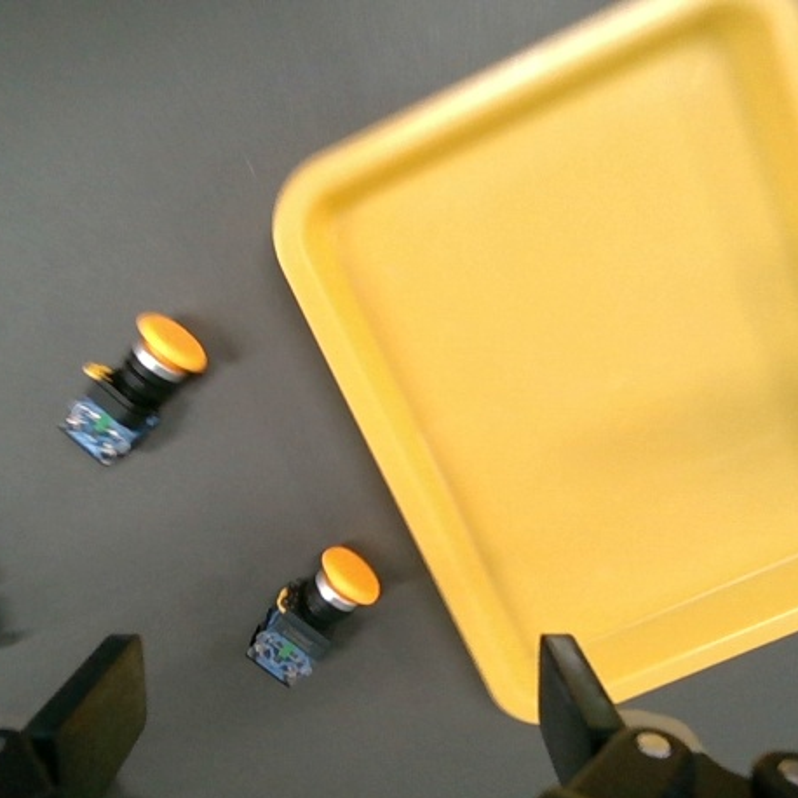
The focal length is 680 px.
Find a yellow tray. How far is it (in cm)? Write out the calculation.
Location: (589, 283)
Endpoints: (513, 59), (753, 646)
Apparent size = √((753 − 513)² + (646 − 59)²) = 634 px
Actual size ≈ 33.2 cm
Distance from the camera = focal length × actual size / apparent size = 680 × 33.2 / 634 = 35.6 cm
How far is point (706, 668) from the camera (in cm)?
41.0
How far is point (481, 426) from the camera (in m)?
0.374
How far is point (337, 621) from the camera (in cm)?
38.6
